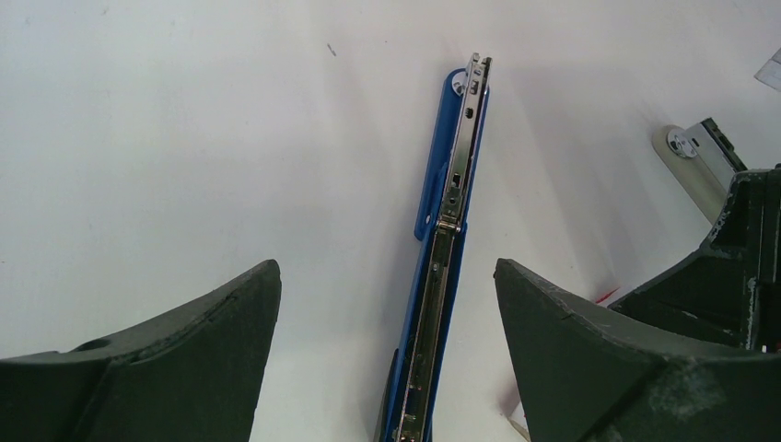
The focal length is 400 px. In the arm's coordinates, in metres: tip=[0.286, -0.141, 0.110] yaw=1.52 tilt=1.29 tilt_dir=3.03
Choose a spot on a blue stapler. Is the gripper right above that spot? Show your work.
Blue stapler: at (440, 225)
Where the gripper would land: (359, 317)
Error right in the picture ≈ 0.045 m
Error up in the picture ≈ 0.052 m
Picture right, in the arm's axes = (cos(yaw), sin(yaw)) = (cos(1.52), sin(1.52)) = (0.051, 0.999)
Picture up, in the arm's axes = (-sin(yaw), cos(yaw)) = (-0.999, 0.051)
Move = error right * picture right + error up * picture up = 0.045 * (0.051, 0.999) + 0.052 * (-0.999, 0.051) = (-0.050, 0.048) m
Target = tip + move = (0.286, -0.141) + (-0.050, 0.048) = (0.236, -0.093) m
Length of the move = sqrt((-0.050)^2 + 0.048^2) = 0.069 m
Lined up (within 0.02 m)? 0.069 >= 0.02, so no
